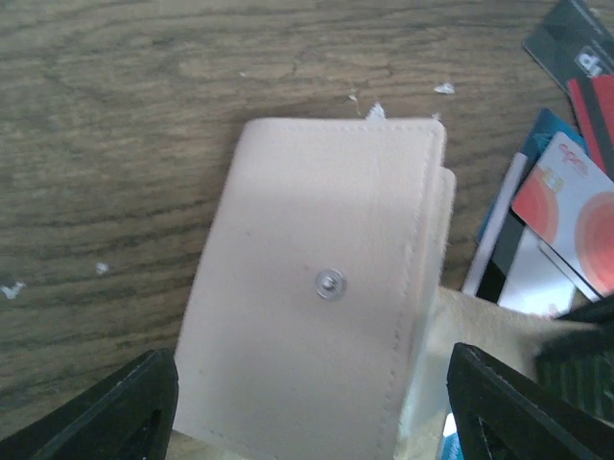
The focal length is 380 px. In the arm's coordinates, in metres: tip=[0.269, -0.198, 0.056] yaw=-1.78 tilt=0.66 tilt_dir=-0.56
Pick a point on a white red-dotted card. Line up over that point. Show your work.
White red-dotted card: pixel (563, 200)
Where the gripper would land: (304, 364)
Gap right in the picture ~ 0.138 m
Gap up in the picture ~ 0.064 m
Picture right, in the arm's axes = (cos(yaw), sin(yaw)) = (cos(-1.78), sin(-1.78)) = (-0.208, -0.978)
Picture up, in the arm's axes = (-sin(yaw), cos(yaw)) = (0.978, -0.208)
Move = gap right * picture right + gap up * picture up = 0.138 * (-0.208, -0.978) + 0.064 * (0.978, -0.208) = (0.034, -0.148) m
Target = tip + move = (0.269, -0.198) + (0.034, -0.148) = (0.303, -0.346) m
Length of the move = sqrt(0.034**2 + (-0.148)**2) = 0.152 m
Lined up before the move (within 0.02 m)? 0.152 >= 0.02, so no
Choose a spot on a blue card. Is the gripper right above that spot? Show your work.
Blue card: pixel (547, 125)
Where the gripper would land: (304, 364)
Gap right in the picture ~ 0.135 m
Gap up in the picture ~ 0.104 m
Picture right, in the arm's axes = (cos(yaw), sin(yaw)) = (cos(-1.78), sin(-1.78)) = (-0.208, -0.978)
Picture up, in the arm's axes = (-sin(yaw), cos(yaw)) = (0.978, -0.208)
Move = gap right * picture right + gap up * picture up = 0.135 * (-0.208, -0.978) + 0.104 * (0.978, -0.208) = (0.074, -0.154) m
Target = tip + move = (0.269, -0.198) + (0.074, -0.154) = (0.343, -0.352) m
Length of the move = sqrt(0.074**2 + (-0.154)**2) = 0.171 m
Lined up (within 0.02 m)? 0.171 >= 0.02, so no
